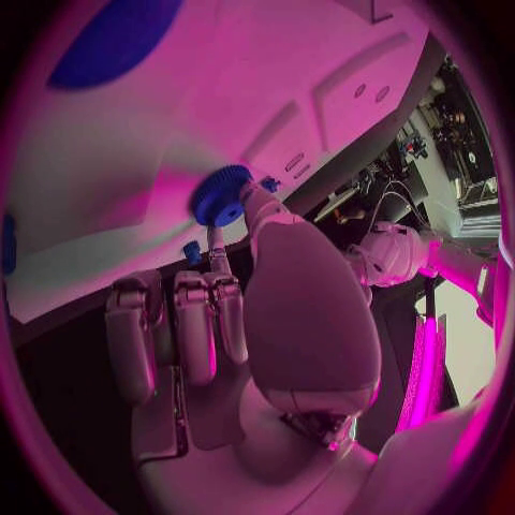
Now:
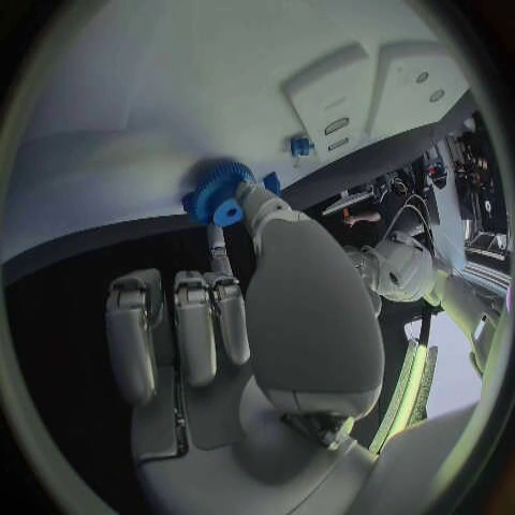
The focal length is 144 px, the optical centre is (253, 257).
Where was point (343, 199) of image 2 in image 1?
[332, 201]
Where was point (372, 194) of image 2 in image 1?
[358, 188]
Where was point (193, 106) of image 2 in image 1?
[184, 191]
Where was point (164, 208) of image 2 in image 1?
[170, 258]
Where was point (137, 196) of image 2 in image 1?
[149, 254]
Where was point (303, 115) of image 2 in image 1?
[263, 168]
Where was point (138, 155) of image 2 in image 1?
[149, 228]
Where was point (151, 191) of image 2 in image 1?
[159, 248]
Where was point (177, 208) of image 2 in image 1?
[180, 255]
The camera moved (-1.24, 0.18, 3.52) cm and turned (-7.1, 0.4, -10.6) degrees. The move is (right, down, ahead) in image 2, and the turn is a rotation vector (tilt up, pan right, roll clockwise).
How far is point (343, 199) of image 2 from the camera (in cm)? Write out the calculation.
In image 1: (332, 201)
Lens distortion: too large to triangulate
Estimated depth ~ 128.3 cm
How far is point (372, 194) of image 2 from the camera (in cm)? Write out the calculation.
In image 1: (358, 188)
Lens distortion: too large to triangulate
Estimated depth ~ 107.9 cm
